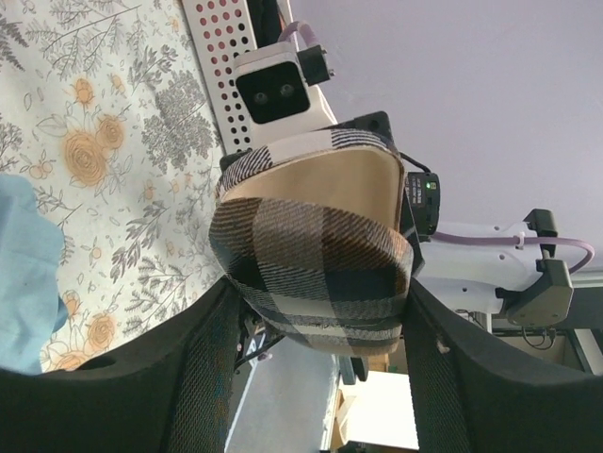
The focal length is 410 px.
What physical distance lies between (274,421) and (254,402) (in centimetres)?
8.7

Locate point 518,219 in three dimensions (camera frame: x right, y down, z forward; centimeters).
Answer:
(42.5, -1.4, 76.1)

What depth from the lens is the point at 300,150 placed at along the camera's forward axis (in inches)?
4.57

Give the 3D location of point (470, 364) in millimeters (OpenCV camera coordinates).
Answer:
(31, 25, 72)

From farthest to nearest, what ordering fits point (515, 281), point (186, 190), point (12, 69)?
point (186, 190) > point (515, 281) > point (12, 69)

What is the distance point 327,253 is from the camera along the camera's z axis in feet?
0.343

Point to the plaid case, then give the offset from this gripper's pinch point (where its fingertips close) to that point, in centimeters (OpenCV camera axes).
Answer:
(310, 260), offset (-0.6, -1.2, -4.2)

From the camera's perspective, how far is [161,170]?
17.16 inches

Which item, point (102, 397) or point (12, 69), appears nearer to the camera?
point (102, 397)

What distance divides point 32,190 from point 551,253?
1.555ft

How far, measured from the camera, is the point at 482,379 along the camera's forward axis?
0.066 metres

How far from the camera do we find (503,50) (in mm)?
620

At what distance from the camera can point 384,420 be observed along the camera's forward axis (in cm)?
371.1

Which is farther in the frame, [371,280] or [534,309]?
[534,309]

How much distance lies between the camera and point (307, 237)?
4.07 inches

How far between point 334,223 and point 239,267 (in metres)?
0.032

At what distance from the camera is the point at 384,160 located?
0.375ft
